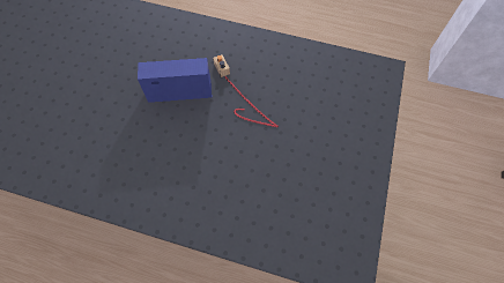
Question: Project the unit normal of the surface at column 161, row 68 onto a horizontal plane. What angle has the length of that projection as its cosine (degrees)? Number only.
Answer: 90

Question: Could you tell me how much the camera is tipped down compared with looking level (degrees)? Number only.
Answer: 64

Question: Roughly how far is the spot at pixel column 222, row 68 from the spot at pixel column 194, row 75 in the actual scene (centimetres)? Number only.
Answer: 14.9

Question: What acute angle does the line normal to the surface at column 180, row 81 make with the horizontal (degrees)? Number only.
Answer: 2

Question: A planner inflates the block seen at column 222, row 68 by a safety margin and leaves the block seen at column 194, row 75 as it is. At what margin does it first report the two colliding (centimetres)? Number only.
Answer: 3.7

